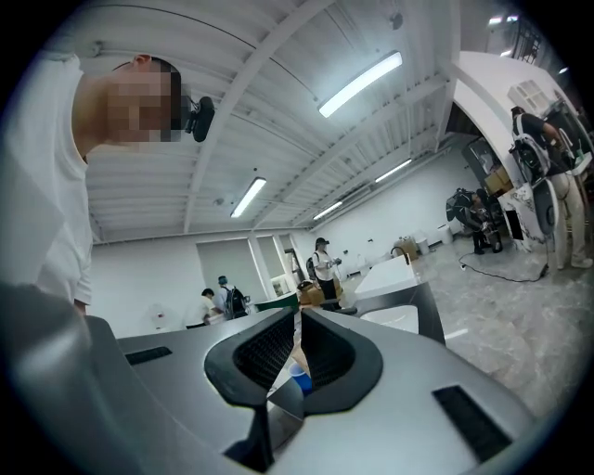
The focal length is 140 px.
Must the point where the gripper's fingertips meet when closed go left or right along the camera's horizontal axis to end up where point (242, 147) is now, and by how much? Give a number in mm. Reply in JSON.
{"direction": "left", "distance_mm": 775}

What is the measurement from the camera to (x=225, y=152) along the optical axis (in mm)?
1665

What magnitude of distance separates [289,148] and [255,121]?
766 millimetres

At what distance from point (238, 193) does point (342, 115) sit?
2.315 meters

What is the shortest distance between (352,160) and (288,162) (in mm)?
1601

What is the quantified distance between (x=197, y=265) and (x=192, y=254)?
0.951 feet

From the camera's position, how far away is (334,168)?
302.4 centimetres

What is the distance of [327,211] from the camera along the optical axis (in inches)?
181.24

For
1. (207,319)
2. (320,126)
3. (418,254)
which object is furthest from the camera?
(418,254)

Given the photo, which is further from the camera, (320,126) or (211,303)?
(211,303)

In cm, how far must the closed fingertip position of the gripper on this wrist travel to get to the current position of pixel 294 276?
482.8

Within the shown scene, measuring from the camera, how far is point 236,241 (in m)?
3.849

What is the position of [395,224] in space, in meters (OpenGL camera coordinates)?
(3.096, 0.425, -3.903)

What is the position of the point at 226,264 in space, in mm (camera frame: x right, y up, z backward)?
(-1870, -698, -3420)

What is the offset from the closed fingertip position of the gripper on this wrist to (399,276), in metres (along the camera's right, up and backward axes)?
(1.210, -0.405, -1.313)

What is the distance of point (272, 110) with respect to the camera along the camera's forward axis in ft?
4.397

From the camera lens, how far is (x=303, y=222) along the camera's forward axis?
5.047 meters

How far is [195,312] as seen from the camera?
193.0 centimetres

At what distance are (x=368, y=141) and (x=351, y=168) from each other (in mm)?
870

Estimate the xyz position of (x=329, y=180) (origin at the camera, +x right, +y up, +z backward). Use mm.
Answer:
(813, 1524, -3477)

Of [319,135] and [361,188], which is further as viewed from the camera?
[361,188]

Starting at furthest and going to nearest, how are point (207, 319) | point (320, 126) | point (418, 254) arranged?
1. point (418, 254)
2. point (207, 319)
3. point (320, 126)

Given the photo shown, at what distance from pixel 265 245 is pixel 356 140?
12.440 feet

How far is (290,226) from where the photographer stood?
16.374 ft

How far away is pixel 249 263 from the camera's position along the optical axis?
3907 mm

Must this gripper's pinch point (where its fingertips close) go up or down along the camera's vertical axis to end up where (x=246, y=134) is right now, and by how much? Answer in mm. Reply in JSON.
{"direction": "up", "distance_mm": 1425}

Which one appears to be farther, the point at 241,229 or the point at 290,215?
the point at 290,215
